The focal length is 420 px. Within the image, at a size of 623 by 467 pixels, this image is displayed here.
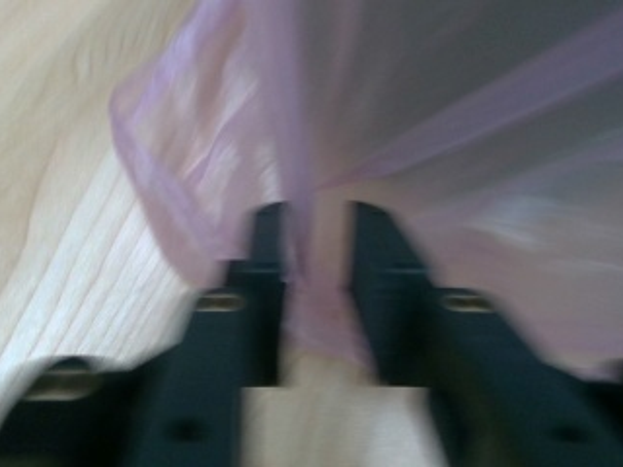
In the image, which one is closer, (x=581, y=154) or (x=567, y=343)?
(x=567, y=343)

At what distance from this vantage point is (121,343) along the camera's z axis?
0.137 m

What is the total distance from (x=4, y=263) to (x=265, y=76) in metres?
0.127

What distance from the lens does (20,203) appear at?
0.516 ft

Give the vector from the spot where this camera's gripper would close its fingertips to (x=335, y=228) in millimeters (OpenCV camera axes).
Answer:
(6, -9, 38)

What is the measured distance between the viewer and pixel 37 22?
0.663ft

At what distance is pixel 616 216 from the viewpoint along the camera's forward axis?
156 millimetres

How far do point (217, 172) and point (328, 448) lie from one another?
0.106 meters

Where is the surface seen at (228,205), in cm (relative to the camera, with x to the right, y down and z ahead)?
(-3.2, -1.1, 16.0)

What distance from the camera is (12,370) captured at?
131mm

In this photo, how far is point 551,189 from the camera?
16.3 centimetres

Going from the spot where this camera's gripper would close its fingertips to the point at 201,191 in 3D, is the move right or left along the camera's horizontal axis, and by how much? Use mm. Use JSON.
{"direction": "left", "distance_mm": 45}

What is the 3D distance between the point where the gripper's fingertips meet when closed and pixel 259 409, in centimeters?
5.5

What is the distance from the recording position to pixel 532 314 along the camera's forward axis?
0.439ft

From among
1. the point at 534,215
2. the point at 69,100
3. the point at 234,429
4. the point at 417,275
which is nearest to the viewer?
the point at 234,429

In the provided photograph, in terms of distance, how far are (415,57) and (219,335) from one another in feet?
0.555

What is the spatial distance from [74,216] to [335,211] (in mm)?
100

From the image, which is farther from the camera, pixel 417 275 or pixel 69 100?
pixel 69 100

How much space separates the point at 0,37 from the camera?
19.6 cm

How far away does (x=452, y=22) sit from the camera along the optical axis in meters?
0.204

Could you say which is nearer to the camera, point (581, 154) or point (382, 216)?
point (382, 216)

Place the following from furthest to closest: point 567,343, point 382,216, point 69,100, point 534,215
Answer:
point 69,100, point 534,215, point 567,343, point 382,216

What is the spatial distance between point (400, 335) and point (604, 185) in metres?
0.128

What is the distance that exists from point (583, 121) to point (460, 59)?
0.186ft

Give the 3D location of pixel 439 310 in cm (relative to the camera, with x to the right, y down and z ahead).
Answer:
(2.2, 1.3, 7.4)

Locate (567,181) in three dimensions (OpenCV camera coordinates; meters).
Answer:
(0.096, -0.019, 0.165)

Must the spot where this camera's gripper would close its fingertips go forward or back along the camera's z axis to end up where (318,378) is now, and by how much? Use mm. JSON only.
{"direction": "forward", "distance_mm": 22}
